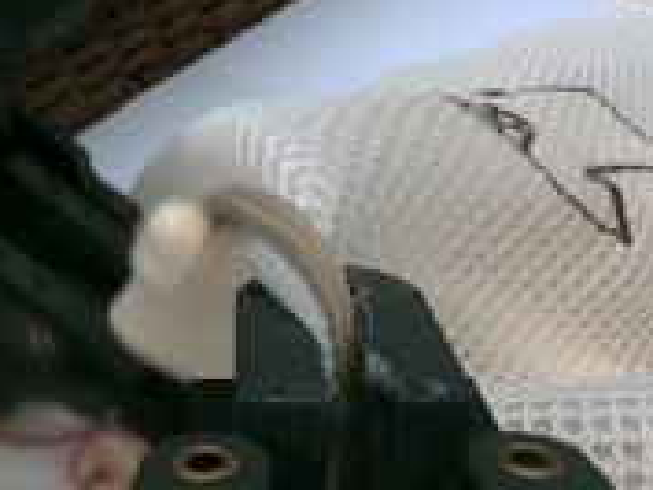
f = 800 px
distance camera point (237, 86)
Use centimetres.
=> 39.2
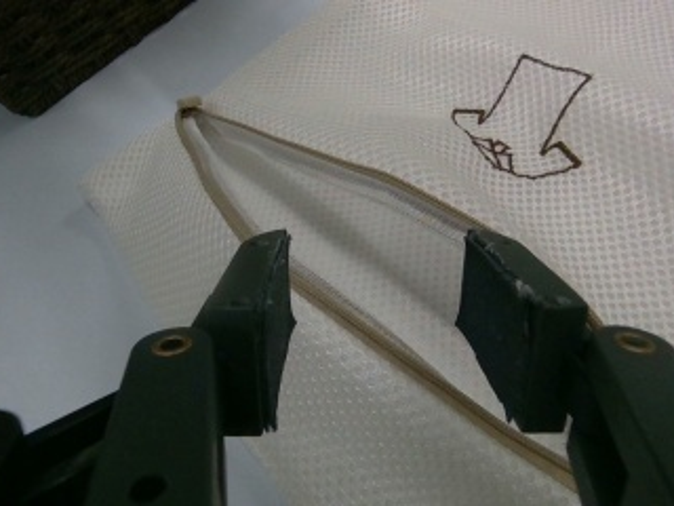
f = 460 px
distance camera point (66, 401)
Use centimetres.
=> 19.1
